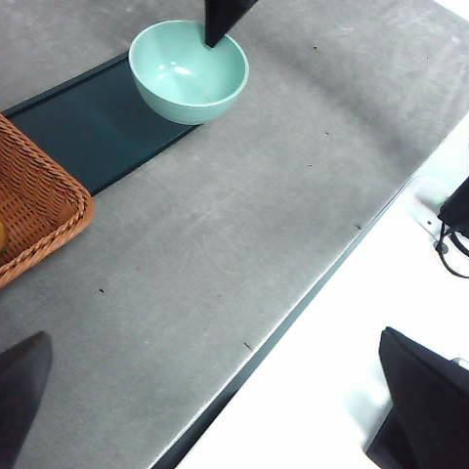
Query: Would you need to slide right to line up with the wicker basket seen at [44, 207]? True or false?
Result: false
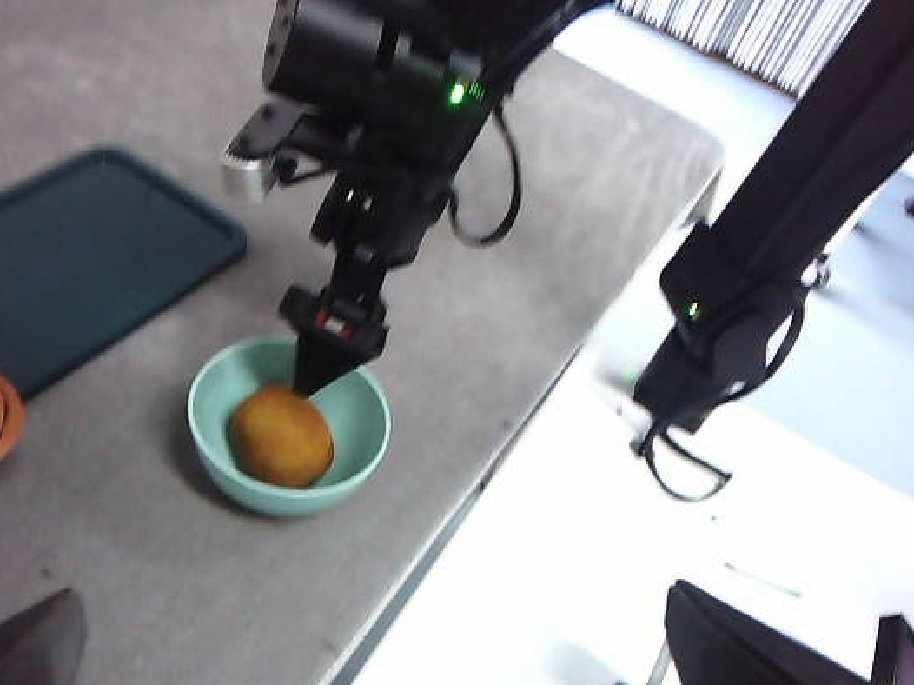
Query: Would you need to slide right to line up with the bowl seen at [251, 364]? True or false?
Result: false
